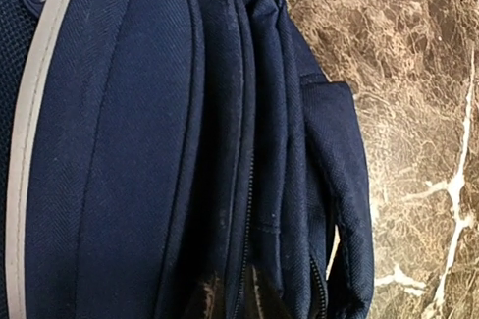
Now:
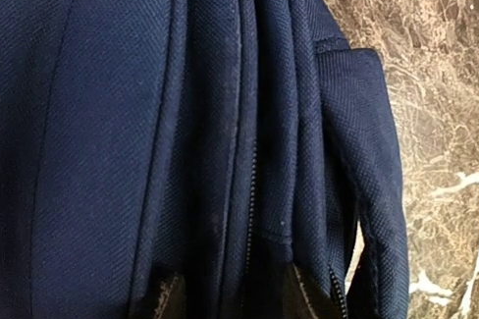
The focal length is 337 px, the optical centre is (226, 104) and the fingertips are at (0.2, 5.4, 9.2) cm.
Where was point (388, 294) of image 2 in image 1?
[357, 270]
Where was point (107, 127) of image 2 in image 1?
[144, 147]
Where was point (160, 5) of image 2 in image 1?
[184, 54]
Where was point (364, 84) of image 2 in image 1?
[337, 110]
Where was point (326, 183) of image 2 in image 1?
[310, 185]
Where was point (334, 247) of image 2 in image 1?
[316, 236]
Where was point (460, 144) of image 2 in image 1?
[427, 157]
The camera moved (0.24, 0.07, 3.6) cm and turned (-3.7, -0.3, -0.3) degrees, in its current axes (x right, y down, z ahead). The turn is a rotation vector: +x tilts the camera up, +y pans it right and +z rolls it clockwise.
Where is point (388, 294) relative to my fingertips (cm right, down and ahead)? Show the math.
In image 1: (357, 270)
Lens distortion: too large to triangulate
Estimated depth ≈ 8.0 cm
Right of the camera ≈ 4.7 cm
Down from the camera ≈ 5.6 cm
From the fingertips = (right, down, depth) - fingertips = (4.7, 5.6, 8.0) - (0.2, 5.4, 9.2) = (4.5, 0.2, -1.2) cm
Would closing now pinch that exact spot? maybe
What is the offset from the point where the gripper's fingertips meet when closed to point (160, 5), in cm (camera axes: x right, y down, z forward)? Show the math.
In image 1: (184, 54)
Lens distortion: too large to triangulate
Estimated depth ≈ 8.9 cm
Right of the camera = (x - centre x) * depth / focal length = (160 - 226) * 8.9 / 337 = -1.7 cm
Down from the camera = (y - centre y) * depth / focal length = (5 - 104) * 8.9 / 337 = -2.6 cm
From the fingertips = (right, down, depth) - fingertips = (-1.7, -2.6, 8.9) - (0.2, 5.4, 9.2) = (-1.9, -8.0, -0.3) cm
Would closing now pinch that exact spot? no
